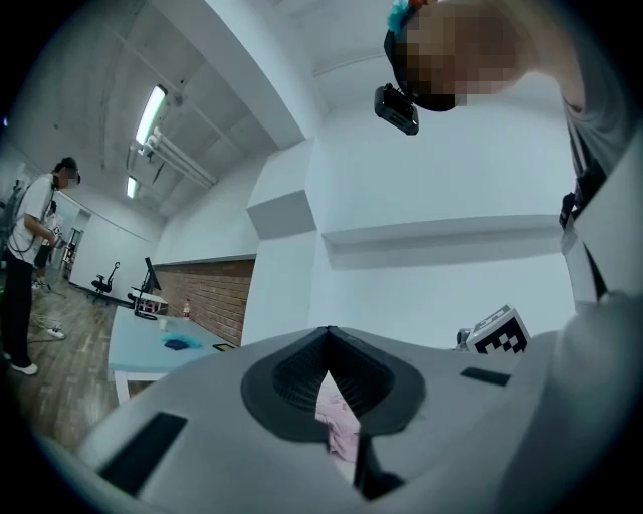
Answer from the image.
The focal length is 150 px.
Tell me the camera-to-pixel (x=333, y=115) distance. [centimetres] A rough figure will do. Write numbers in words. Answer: One hundred twenty centimetres
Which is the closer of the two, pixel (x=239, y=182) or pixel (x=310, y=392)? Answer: Pixel (x=310, y=392)
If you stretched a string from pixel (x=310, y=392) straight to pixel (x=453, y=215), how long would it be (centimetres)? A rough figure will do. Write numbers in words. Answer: Seventy-three centimetres
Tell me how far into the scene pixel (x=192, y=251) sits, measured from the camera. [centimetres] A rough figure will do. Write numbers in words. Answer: One hundred forty-seven centimetres
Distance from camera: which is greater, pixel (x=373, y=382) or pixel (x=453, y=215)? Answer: Pixel (x=453, y=215)
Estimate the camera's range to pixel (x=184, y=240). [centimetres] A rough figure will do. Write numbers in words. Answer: One hundred seventy-six centimetres
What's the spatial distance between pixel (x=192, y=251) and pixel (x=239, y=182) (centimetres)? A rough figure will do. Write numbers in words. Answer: Ninety-nine centimetres
